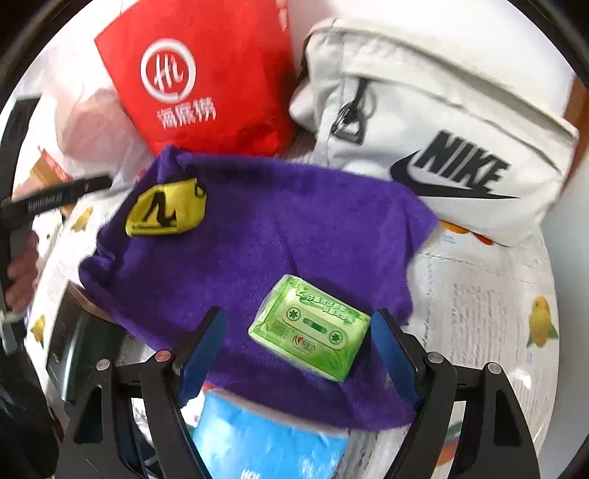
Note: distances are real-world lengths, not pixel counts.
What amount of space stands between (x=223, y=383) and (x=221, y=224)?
16.0 centimetres

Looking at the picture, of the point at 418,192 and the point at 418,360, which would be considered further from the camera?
the point at 418,192

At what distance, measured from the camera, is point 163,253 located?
0.219 m

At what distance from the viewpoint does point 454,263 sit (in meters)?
0.189

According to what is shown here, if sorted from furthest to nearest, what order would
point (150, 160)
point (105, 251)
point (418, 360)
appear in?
1. point (150, 160)
2. point (105, 251)
3. point (418, 360)

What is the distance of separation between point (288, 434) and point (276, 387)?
0.135 ft

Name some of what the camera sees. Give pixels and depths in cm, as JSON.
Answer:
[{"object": "green tissue pack", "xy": [311, 332], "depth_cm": 14.4}, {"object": "blue pack", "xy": [265, 439], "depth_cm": 8.8}, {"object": "purple towel", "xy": [265, 236], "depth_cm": 21.7}, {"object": "tablecloth", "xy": [486, 313], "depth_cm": 15.9}, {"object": "white Nike bag", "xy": [442, 122], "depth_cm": 13.7}]

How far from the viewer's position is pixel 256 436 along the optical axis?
0.090 metres

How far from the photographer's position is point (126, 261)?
0.219 meters

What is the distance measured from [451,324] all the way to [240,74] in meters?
0.310

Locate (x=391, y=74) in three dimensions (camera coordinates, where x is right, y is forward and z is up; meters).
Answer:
(0.076, 0.133, 0.144)

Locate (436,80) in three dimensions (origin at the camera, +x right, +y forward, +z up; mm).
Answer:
(114, 121, 141)

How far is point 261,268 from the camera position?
0.201 m

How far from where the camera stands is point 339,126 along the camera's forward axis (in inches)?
7.28

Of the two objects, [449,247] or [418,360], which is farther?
[449,247]

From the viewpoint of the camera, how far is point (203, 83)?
178 millimetres

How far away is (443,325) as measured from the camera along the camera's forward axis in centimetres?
16.1

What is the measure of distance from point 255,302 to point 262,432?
0.109m
